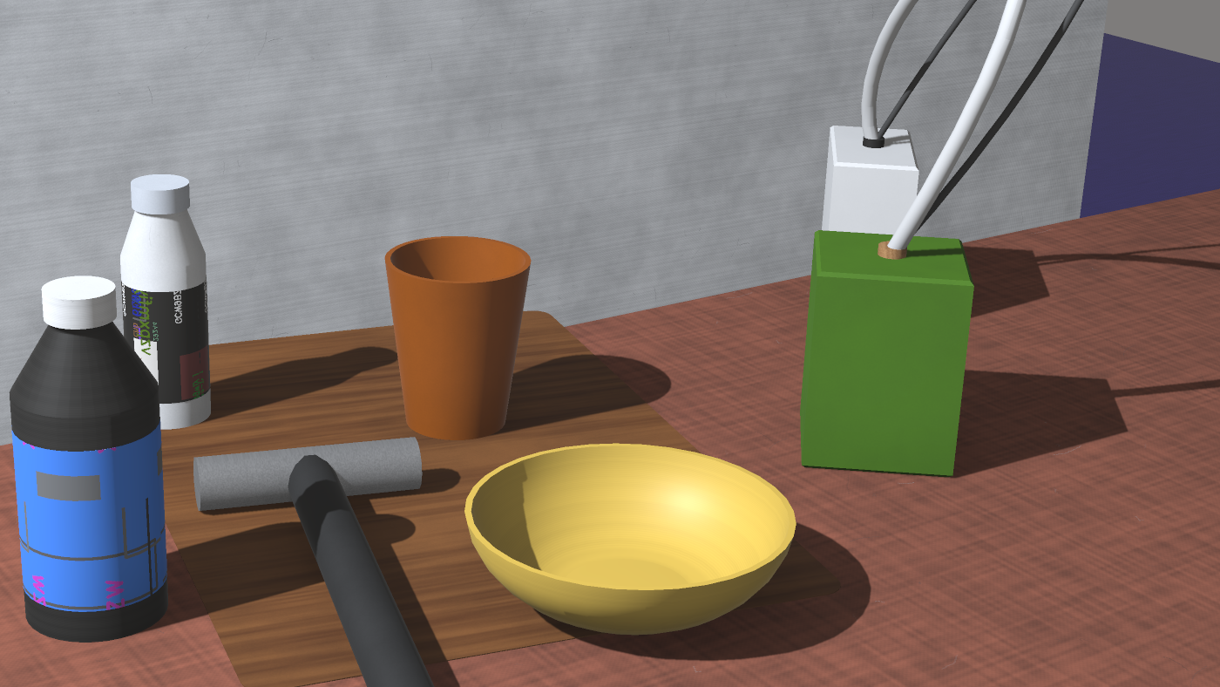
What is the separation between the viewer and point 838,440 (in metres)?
1.052

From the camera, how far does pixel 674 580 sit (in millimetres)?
927

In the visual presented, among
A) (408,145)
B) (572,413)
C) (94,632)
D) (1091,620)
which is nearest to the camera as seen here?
(94,632)

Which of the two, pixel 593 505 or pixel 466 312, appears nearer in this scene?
pixel 593 505

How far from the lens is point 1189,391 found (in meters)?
1.184

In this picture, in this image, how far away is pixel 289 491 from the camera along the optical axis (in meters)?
0.977

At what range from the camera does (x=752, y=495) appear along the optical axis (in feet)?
3.091

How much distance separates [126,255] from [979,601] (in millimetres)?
472

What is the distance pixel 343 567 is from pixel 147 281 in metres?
0.241

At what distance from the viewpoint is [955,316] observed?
102.3 cm

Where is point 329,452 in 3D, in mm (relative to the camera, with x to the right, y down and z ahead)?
(-139, 54, 992)

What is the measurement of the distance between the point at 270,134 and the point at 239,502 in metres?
0.555

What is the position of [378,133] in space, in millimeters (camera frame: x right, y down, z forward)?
(-178, -161, 1532)

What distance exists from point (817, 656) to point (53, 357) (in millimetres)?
351

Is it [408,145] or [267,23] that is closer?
[267,23]

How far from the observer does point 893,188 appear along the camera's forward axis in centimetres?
121.7

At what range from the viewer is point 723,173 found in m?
1.751

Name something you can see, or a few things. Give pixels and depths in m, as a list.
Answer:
- cup (457,331): 1.043 m
- bottle (167,297): 1.046 m
